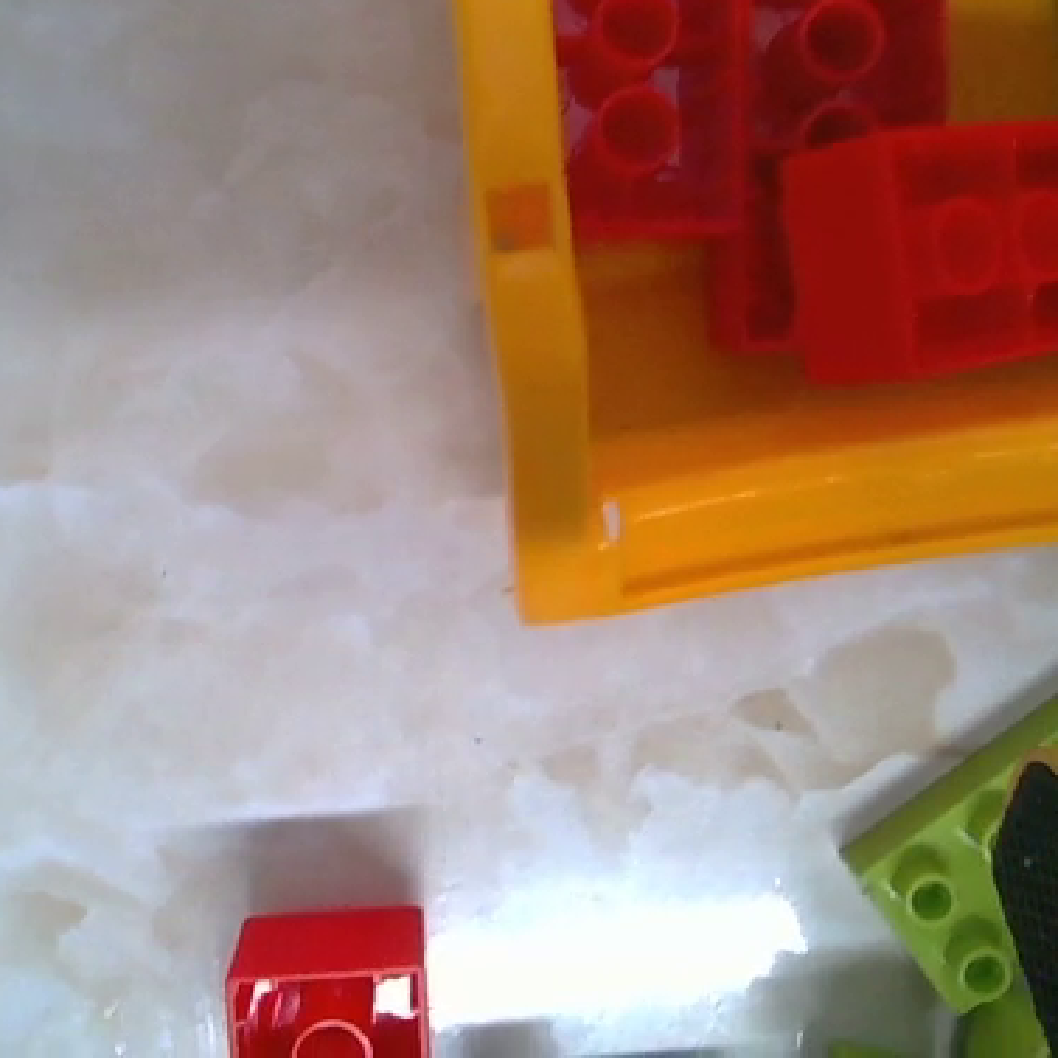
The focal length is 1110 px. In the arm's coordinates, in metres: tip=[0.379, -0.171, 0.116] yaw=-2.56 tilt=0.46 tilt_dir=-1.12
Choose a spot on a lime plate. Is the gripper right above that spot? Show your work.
Lime plate: pixel (944, 826)
Spot straight below the gripper: (414, 590)
Gap right in the picture ≈ 0.091 m
Gap up in the picture ≈ -0.040 m
Picture right, in the arm's axes = (cos(yaw), sin(yaw)) = (cos(-2.56), sin(-2.56)) = (-0.836, -0.549)
Picture up, in the arm's axes = (-sin(yaw), cos(yaw)) = (0.549, -0.836)
Move = gap right × picture right + gap up × picture up = 0.091 × (-0.836, -0.549) + (-0.040) × (0.549, -0.836) = (-0.098, -0.017) m
New position = tip + move = (0.379, -0.171) + (-0.098, -0.017) = (0.281, -0.188) m
Distance to move = √((-0.098)² + (-0.017)²) = 0.099 m
Lined up (within 0.02 m)? 0.099 ≥ 0.02, so no
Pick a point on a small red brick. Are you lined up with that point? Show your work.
Small red brick: pixel (324, 989)
Spot straight below the gripper: (414, 590)
Gap right in the picture ≈ -0.015 m
Gap up in the picture ≈ -0.061 m
Picture right, in the arm's axes = (cos(yaw), sin(yaw)) = (cos(-2.56), sin(-2.56)) = (-0.836, -0.549)
Picture up, in the arm's axes = (-sin(yaw), cos(yaw)) = (0.549, -0.836)
Move = gap right × picture right + gap up × picture up = -0.015 × (-0.836, -0.549) + (-0.061) × (0.549, -0.836) = (-0.021, 0.059) m
New position = tip + move = (0.379, -0.171) + (-0.021, 0.059) = (0.358, -0.112) m
Distance to move = √((-0.021)² + 0.059²) = 0.063 m
Lined up (within 0.02 m)? 0.063 ≥ 0.02, so no
